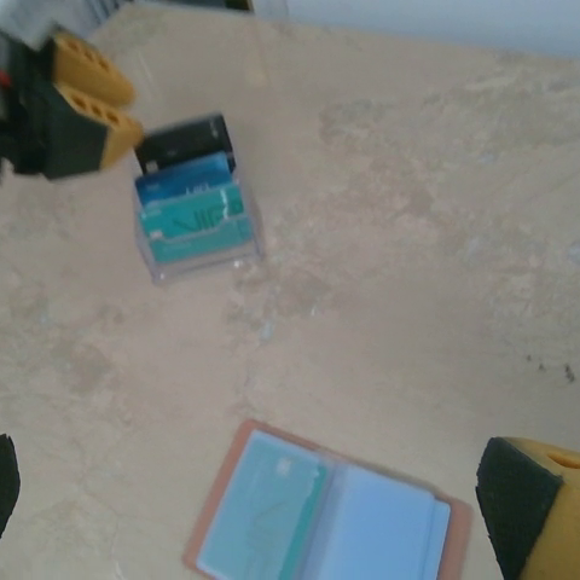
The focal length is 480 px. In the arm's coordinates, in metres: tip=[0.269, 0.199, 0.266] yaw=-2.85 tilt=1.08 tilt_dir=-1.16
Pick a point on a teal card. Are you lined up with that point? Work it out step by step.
Teal card: at (274, 508)
Spot straight below the gripper: (334, 561)
Offset right in the picture ≈ -0.036 m
Offset up in the picture ≈ 0.032 m
Picture right, in the arm's axes = (cos(yaw), sin(yaw)) = (cos(-2.85), sin(-2.85)) = (-0.958, -0.287)
Picture up, in the arm's axes = (-sin(yaw), cos(yaw)) = (0.287, -0.958)
Move = offset right × picture right + offset up × picture up = -0.036 × (-0.958, -0.287) + 0.032 × (0.287, -0.958) = (0.044, -0.020) m
Target = tip + move = (0.269, 0.199) + (0.044, -0.020) = (0.313, 0.179) m
Distance to move = √(0.044² + (-0.020)²) = 0.048 m
Lined up (within 0.02 m)? 0.048 ≥ 0.02, so no
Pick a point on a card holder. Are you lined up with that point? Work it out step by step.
Card holder: at (377, 531)
Spot straight below the gripper: (334, 561)
Offset right in the picture ≈ 0.028 m
Offset up in the picture ≈ 0.016 m
Picture right, in the arm's axes = (cos(yaw), sin(yaw)) = (cos(-2.85), sin(-2.85)) = (-0.958, -0.287)
Picture up, in the arm's axes = (-sin(yaw), cos(yaw)) = (0.287, -0.958)
Move = offset right × picture right + offset up × picture up = 0.028 × (-0.958, -0.287) + 0.016 × (0.287, -0.958) = (-0.022, -0.023) m
Target = tip + move = (0.269, 0.199) + (-0.022, -0.023) = (0.247, 0.176) m
Distance to move = √((-0.022)² + (-0.023)²) = 0.032 m
Lined up (within 0.02 m)? 0.032 ≥ 0.02, so no
